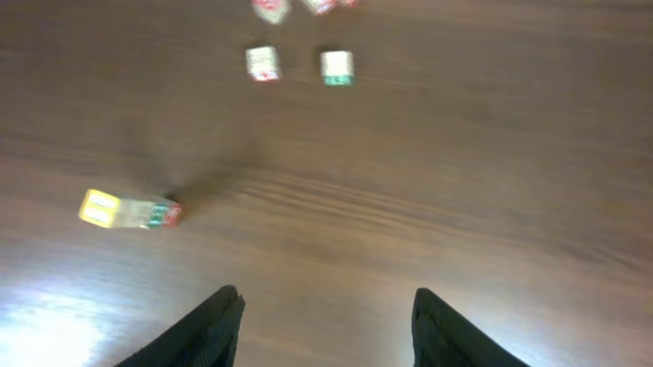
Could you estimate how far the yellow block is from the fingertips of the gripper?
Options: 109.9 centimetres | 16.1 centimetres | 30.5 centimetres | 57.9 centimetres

30.5 centimetres

